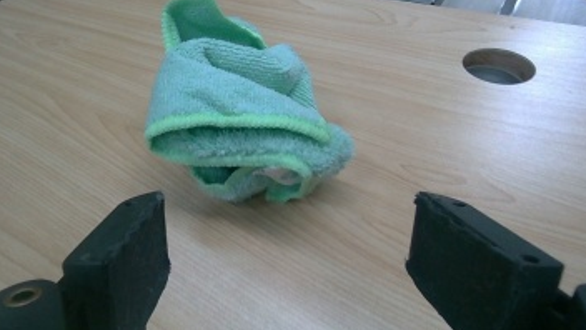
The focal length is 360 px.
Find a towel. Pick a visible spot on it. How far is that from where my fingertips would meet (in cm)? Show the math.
Where the fingertips would meet: pixel (286, 214), depth: about 11.2 cm
Towel: pixel (237, 125), depth: about 16.6 cm
Ahead = object depth - fingertip depth = 16.6 - 11.2 = 5.4 cm
Right of the fingertips: about -1.8 cm
Down from the fingertips: about -3.7 cm
Straight-line distance = sqrt(ahead^2 + right^2 + down^2) = sqrt(5.4^2 + (-1.8)^2 + (-3.7)^2) = 6.8 cm
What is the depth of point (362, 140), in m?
0.24
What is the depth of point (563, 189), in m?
0.20
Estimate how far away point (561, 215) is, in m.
0.19
